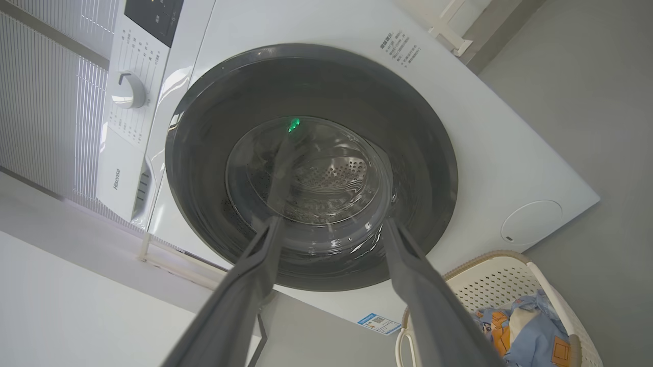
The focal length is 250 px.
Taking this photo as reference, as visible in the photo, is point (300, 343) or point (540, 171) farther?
point (300, 343)

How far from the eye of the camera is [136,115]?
15.38 inches

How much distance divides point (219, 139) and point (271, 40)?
161 millimetres

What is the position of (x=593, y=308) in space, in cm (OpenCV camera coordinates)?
(42.1, 19.2, 36.4)

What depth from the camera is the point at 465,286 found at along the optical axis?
1.570ft

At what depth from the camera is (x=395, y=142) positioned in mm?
354

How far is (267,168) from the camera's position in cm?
45.8

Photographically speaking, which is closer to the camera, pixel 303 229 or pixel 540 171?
pixel 540 171

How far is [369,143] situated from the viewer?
38.0cm

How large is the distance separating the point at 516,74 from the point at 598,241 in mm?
663

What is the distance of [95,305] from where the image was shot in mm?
1313

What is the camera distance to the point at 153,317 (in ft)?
4.605

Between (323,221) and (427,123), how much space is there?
0.290m

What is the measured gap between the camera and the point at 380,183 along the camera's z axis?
0.447 m

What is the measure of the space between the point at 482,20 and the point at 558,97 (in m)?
0.587

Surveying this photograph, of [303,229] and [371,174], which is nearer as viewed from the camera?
[371,174]

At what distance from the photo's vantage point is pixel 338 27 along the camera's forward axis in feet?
1.014

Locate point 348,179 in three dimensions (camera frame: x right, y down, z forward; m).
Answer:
(0.045, -0.010, 0.470)

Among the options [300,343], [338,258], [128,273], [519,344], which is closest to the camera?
[519,344]

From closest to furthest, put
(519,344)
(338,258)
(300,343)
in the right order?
1. (519,344)
2. (338,258)
3. (300,343)

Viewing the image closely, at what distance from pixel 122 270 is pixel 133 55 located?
1632 millimetres

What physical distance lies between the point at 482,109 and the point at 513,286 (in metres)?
0.340

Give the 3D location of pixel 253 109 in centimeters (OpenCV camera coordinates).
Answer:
(-10.0, -10.6, 34.7)
